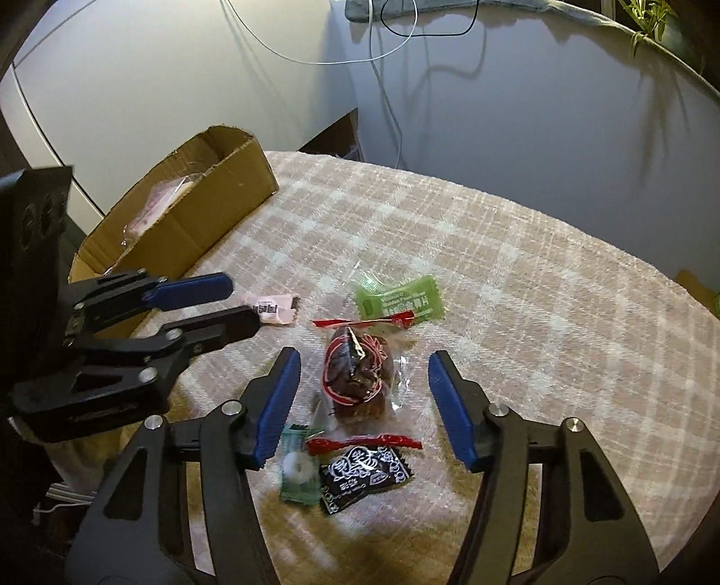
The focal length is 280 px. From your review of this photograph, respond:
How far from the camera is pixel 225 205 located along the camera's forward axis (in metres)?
0.222

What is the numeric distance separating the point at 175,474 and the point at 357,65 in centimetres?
76.6

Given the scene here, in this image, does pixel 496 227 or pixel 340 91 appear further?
pixel 340 91

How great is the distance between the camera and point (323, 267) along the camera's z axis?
19.5 centimetres

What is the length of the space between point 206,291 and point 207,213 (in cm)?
9.7

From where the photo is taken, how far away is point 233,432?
0.215 feet

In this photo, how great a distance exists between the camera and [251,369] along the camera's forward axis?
0.163m

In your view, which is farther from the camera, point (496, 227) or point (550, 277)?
point (496, 227)

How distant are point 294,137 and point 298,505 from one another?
62.8 centimetres

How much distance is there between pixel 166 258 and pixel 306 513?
223 millimetres

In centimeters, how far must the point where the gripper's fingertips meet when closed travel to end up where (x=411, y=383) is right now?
3.3

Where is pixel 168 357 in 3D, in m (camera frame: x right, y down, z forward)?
(-0.082, 0.031, 0.094)

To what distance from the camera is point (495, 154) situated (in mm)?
534

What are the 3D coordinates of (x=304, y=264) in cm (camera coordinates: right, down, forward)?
(-4.2, -1.4, 19.9)

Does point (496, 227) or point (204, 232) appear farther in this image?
point (204, 232)

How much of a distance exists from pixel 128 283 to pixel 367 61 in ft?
2.204

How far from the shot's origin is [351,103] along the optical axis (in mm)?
625

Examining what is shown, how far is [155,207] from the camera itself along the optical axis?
0.216 meters

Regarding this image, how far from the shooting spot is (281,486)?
0.117 m

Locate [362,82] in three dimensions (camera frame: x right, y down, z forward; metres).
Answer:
(0.001, -0.515, 0.571)

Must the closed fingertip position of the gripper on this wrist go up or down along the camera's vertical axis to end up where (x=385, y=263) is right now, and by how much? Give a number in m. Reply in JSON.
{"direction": "up", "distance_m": 0.050}

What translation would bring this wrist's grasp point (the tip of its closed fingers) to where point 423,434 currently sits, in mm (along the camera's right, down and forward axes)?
(30, 41, -4)

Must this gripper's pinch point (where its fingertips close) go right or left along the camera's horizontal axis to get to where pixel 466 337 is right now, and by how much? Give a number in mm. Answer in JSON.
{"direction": "right", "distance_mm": 58}

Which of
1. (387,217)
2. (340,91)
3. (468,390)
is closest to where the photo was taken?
(468,390)

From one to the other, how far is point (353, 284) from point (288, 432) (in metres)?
0.101

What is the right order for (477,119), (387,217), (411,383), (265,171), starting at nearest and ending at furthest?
(411,383), (387,217), (265,171), (477,119)

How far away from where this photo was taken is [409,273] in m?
0.178
